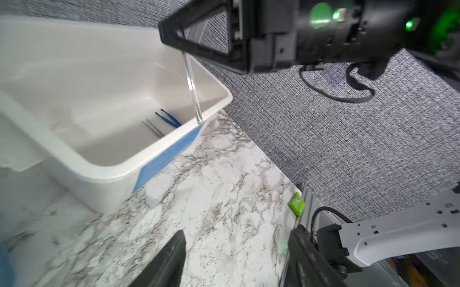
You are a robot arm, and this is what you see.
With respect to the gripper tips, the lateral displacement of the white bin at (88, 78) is 27.4 centimeters left.
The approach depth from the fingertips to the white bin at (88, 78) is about 26.5 centimeters.
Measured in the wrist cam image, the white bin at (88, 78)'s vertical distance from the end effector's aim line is 6.1 centimeters up.
